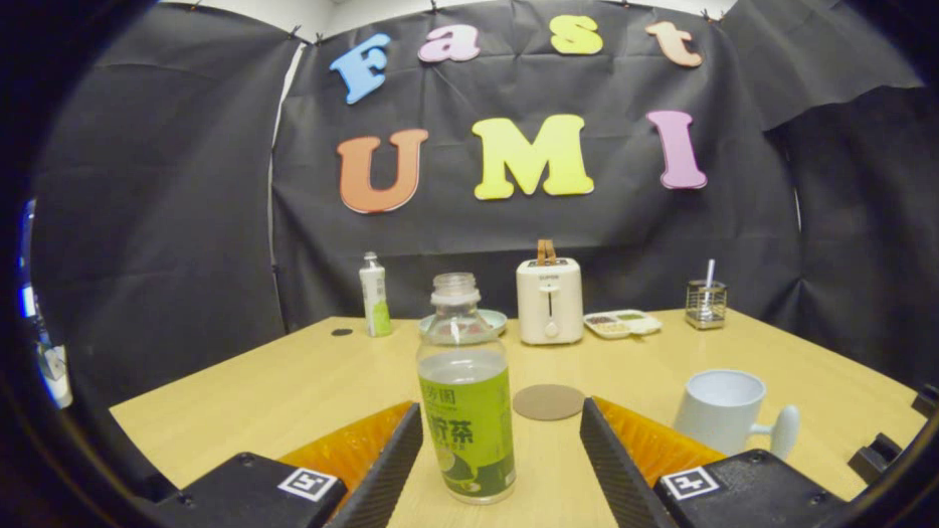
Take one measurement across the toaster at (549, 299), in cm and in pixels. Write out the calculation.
Actual span ≈ 12.2 cm
Opposite edges: (518, 301), (581, 298)
Apparent span = √((581 - 518)² + (301 - 298)²) = 63 px
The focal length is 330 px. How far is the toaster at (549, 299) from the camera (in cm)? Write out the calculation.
Depth = focal length · actual span / apparent span = 330 · 12.2 / 63 = 63.9 cm
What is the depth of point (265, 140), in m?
0.792
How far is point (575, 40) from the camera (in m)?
0.836
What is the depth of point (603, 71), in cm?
85.3
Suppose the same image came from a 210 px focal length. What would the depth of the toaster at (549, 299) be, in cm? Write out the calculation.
Depth = focal length · actual span / apparent span = 210 · 12.2 / 63 = 40.7 cm
